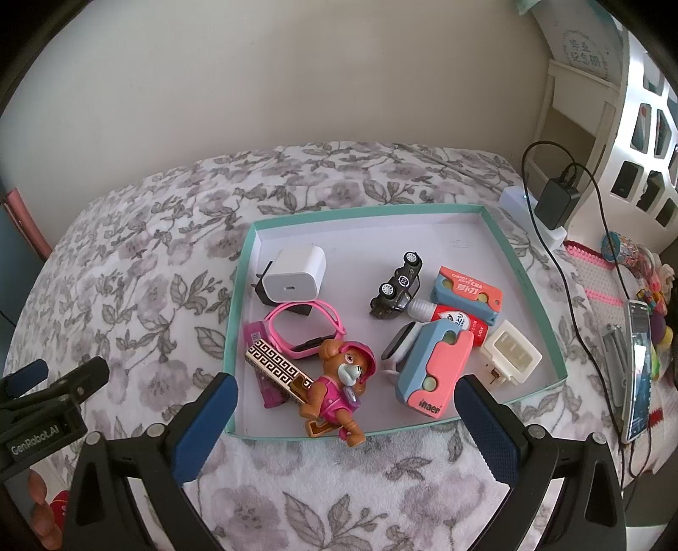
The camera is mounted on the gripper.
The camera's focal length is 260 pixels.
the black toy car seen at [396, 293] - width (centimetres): 2.6
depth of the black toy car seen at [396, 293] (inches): 8.5
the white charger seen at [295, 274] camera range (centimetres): 18.5
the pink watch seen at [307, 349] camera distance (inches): 8.2
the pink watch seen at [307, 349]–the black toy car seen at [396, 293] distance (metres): 0.087
